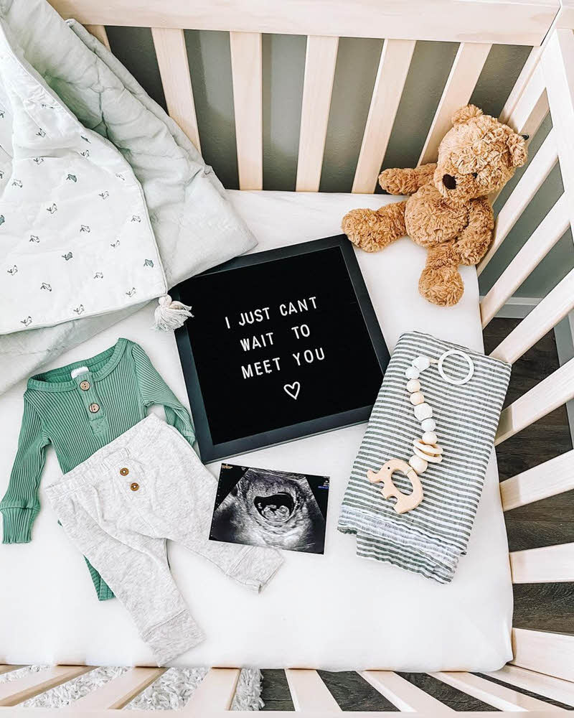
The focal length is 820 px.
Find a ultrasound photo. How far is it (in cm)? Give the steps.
Location: (270, 508)
Endpoints: (215, 501), (326, 517)
Size in pixels = √((326 - 215)² + (517 - 501)²) = 112 px
Real size ≈ 15.0 cm
Distance = focal length · real size / size in pixels = 820 · 15.0 / 112 = 109.8 cm
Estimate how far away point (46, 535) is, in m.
1.080
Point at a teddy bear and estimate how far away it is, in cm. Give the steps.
Location: (445, 202)
Endpoints: (419, 290), (501, 123)
Size in pixels = √((501 - 419)² + (290 - 123)²) = 186 px
Real size ≈ 26.8 cm
Distance = focal length · real size / size in pixels = 820 · 26.8 / 186 = 118.2 cm
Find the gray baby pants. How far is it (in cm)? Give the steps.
Location: (141, 524)
Endpoints: (109, 444), (204, 636)
Size in pixels = √((204 - 109)² + (636 - 444)²) = 214 px
Real size ≈ 28.3 cm
Distance = focal length · real size / size in pixels = 820 · 28.3 / 214 = 108.4 cm
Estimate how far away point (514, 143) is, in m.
1.082
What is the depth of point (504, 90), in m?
1.157
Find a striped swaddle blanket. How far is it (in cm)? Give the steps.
Location: (443, 480)
Endpoints: (397, 564), (458, 347)
Size in pixels = √((458 - 397)² + (564 - 347)²) = 225 px
Real size ≈ 29.6 cm
Distance = focal length · real size / size in pixels = 820 · 29.6 / 225 = 107.9 cm
